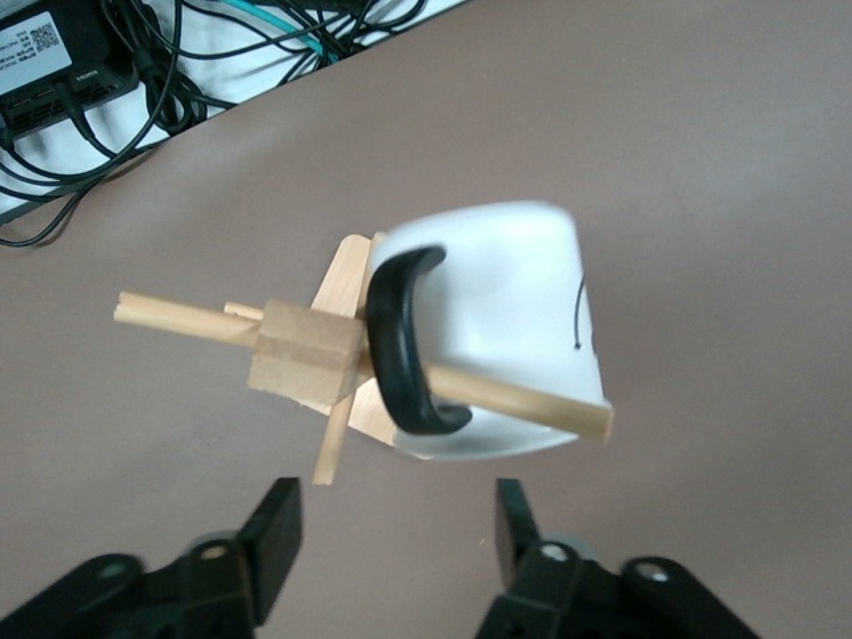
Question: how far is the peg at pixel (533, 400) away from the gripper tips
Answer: 5.9 cm

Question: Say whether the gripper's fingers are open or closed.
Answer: The gripper's fingers are open, with a wide gap between them.

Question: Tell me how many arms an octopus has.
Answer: Eight arms

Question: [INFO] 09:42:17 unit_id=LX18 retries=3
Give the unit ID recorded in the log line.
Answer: LX18

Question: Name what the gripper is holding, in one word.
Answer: Nothing

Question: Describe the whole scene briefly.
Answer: A white mug with a black handle hangs on a wooden stand with several pegs, on a plain brownish surface. Two black gripper fingers reach in from the bottom edge. A black device with a white label and a tangle of cables are in the top left corner.

